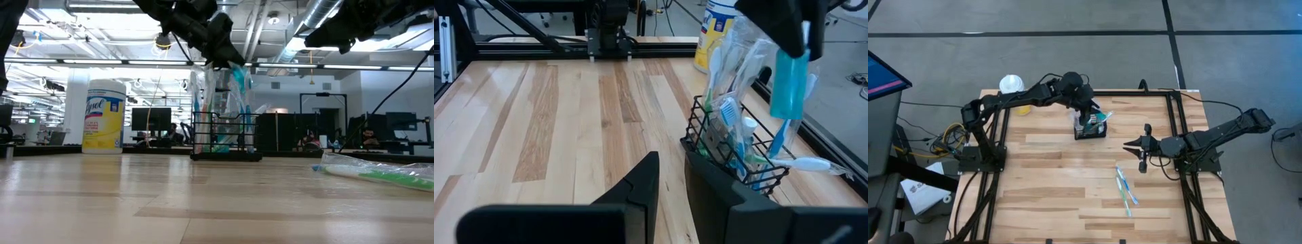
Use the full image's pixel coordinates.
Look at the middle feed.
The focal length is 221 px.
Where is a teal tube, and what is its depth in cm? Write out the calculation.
Pixel: (788, 81)
Edge pixels: (785, 119), (793, 58)
Span in pixels = √((793 − 785)² + (119 − 58)²) = 62 px
True span ≈ 5.6 cm
Distance = focal length × true span ÷ span in pixels = 221 × 5.6 ÷ 62 = 20.0 cm
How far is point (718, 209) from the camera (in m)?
0.07
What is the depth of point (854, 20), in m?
4.47
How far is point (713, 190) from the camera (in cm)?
6.8
